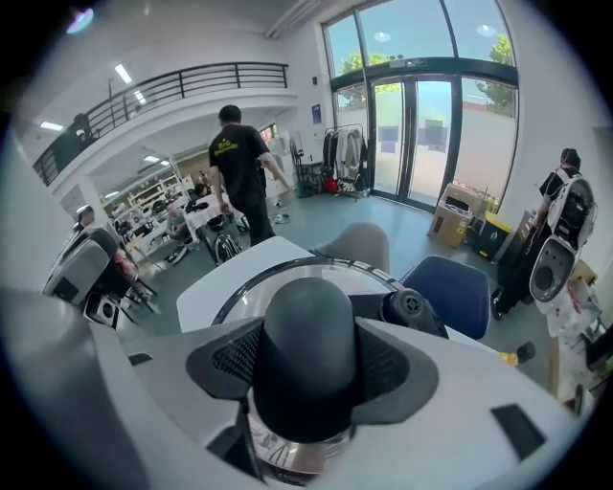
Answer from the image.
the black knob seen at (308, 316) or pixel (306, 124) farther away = pixel (306, 124)
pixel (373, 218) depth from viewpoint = 9.1 feet
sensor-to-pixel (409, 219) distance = 8.6 feet
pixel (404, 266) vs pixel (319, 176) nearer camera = pixel (404, 266)
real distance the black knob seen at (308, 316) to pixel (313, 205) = 12.2 feet
